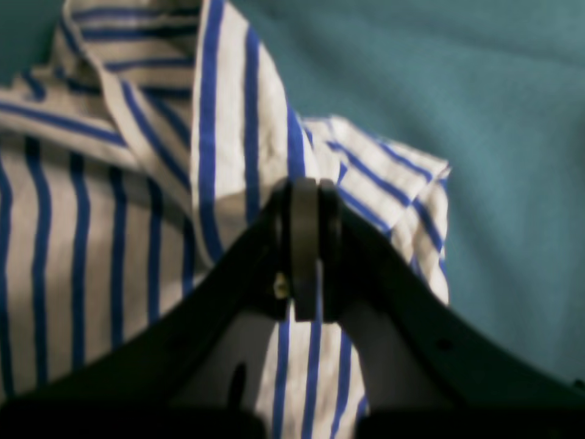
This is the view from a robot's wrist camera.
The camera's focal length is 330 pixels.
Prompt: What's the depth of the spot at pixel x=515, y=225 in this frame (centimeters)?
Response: About 19.1 centimeters.

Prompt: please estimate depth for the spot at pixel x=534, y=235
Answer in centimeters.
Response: It's roughly 19.2 centimeters from the lens.

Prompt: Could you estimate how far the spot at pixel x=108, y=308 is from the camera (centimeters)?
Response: Around 17.9 centimeters.

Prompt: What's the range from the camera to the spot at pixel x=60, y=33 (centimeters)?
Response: Roughly 16.9 centimeters from the viewpoint.

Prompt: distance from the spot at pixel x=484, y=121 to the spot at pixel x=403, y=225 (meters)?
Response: Straight line: 0.079 meters.

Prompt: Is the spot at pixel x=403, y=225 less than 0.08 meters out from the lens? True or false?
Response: False.

